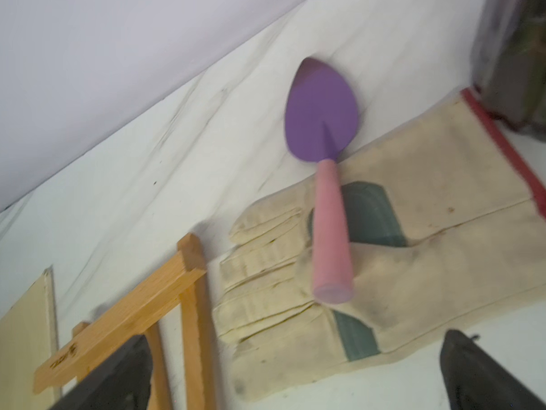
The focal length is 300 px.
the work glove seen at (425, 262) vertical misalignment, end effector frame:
Down 4.4 cm.
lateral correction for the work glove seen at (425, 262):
Right 8.4 cm.
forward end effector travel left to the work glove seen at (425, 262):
8.9 cm.
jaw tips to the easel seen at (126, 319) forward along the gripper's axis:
13.1 cm.
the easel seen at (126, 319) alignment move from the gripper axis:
Left 15.4 cm, down 14.5 cm.
